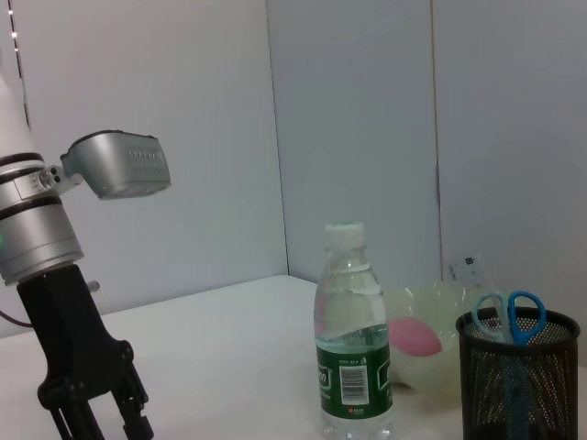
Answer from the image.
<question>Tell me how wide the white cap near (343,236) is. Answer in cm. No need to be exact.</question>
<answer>Best guess: 2 centimetres.</answer>
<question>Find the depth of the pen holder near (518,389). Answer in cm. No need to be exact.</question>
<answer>Maybe 38 centimetres.</answer>
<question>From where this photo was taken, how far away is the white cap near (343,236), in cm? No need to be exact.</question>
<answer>The depth is 42 centimetres.</answer>
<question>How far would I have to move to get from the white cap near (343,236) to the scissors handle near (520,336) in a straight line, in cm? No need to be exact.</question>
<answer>Approximately 15 centimetres.</answer>
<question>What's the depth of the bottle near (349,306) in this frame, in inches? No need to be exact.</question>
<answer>About 17 inches.</answer>
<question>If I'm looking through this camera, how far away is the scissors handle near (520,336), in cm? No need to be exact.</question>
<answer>I'd estimate 41 centimetres.</answer>
